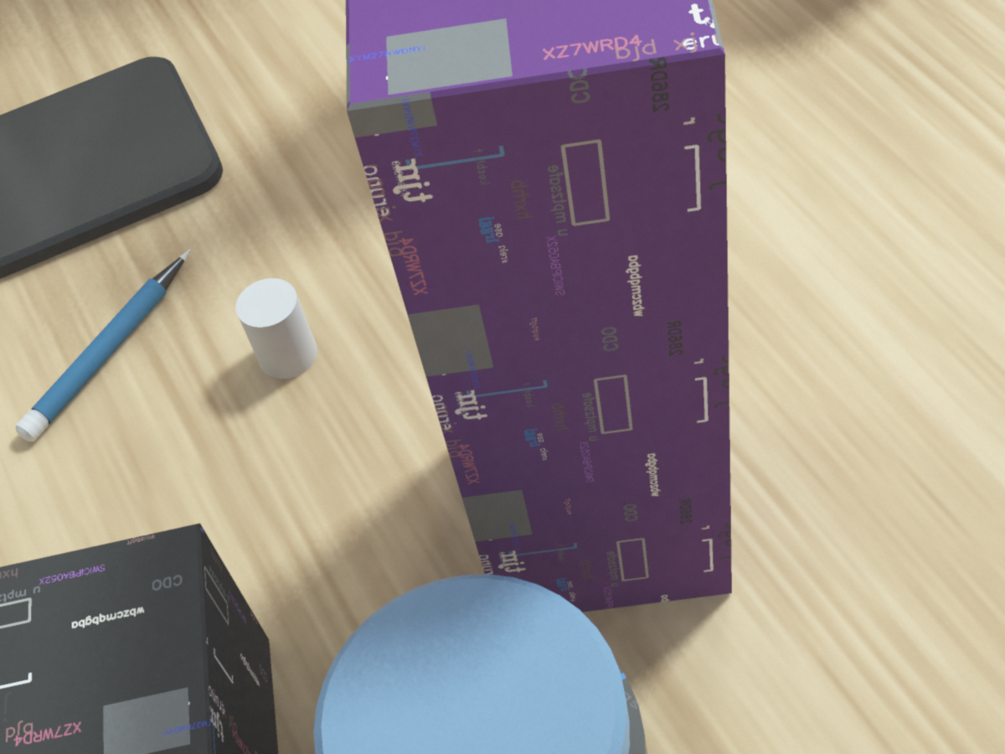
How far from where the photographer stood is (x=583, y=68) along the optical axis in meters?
0.244

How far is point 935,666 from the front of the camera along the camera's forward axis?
379mm

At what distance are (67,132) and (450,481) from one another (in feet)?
0.702

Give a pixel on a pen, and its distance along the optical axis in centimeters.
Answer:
(97, 353), 47.1 centimeters

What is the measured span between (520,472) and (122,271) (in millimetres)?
217

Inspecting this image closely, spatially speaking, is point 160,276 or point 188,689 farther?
point 160,276

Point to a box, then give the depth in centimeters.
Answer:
[564,275], 28.6 centimeters

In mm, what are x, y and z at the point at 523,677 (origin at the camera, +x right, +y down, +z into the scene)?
(4, 60, 289)

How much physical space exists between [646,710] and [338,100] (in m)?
0.264

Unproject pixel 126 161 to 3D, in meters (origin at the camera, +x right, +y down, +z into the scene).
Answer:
(-0.135, -0.077, 0.521)

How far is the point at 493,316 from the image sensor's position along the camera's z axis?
29.4cm

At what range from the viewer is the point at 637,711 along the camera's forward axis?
303 mm

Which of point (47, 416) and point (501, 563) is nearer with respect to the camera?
point (501, 563)

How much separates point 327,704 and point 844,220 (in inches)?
10.19

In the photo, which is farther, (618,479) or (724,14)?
(724,14)

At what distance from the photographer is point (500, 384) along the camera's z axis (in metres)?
0.313

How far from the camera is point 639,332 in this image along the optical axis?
302 mm

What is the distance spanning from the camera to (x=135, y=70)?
55.0 cm

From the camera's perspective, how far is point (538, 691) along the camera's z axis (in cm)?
28.7
